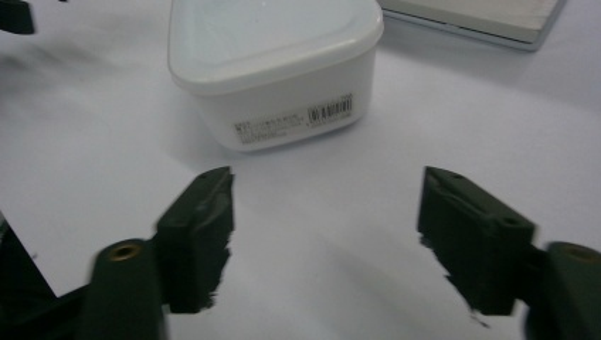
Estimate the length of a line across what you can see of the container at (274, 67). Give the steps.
Physical size: about 10.2 cm
Edge pixels: (172, 75), (372, 75)
Apparent size = 372 - 172 = 200 px
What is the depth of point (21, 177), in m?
0.216
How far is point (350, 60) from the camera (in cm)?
14.9
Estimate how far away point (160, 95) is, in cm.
24.7
